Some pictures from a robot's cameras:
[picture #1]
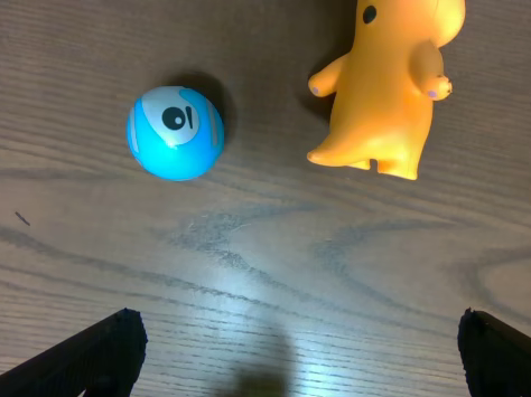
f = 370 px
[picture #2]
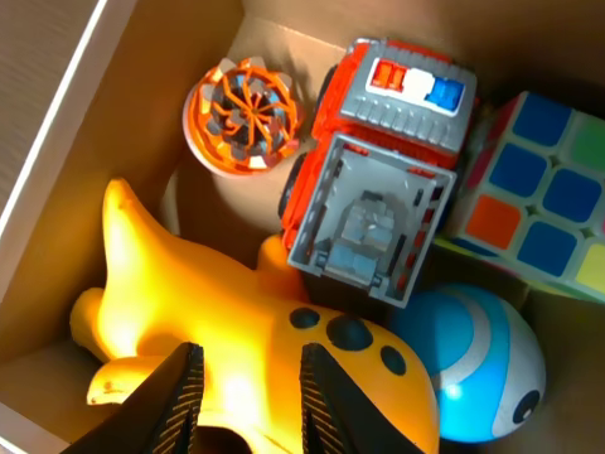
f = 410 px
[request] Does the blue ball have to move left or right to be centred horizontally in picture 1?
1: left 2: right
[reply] 2
